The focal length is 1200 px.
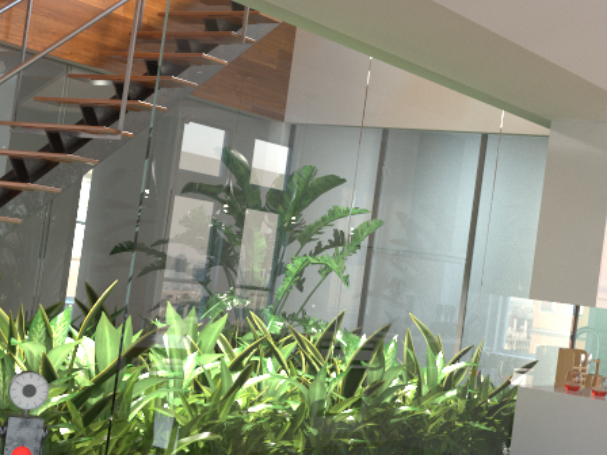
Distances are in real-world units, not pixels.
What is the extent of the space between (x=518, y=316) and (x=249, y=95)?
8.15 feet

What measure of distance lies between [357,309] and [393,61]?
109 cm

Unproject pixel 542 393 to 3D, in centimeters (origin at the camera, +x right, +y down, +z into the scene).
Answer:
(127, 89, 631)

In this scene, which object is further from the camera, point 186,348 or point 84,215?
point 84,215

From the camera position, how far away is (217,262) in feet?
14.6

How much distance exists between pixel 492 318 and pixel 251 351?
74.6 inches

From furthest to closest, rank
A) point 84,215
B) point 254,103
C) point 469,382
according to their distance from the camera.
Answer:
point 84,215 → point 469,382 → point 254,103

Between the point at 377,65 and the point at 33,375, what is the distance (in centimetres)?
238

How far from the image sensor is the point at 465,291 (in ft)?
19.3

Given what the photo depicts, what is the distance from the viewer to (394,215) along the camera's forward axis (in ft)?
17.5

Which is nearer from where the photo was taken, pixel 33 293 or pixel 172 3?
pixel 172 3

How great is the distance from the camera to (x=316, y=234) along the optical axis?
4.90 meters

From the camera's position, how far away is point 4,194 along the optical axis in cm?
593

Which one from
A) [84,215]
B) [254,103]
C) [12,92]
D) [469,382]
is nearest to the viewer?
[254,103]

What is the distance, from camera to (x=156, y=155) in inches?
164

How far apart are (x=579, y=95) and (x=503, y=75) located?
1.53 ft

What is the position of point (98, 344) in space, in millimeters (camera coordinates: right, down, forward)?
(-760, 439, 4605)

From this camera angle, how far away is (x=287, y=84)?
468 centimetres

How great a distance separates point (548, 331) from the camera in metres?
6.67

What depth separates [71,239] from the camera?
7.11 meters

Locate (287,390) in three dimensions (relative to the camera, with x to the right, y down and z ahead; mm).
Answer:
(-60, 653, 4839)

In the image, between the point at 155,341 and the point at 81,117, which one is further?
the point at 81,117

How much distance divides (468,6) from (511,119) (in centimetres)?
199
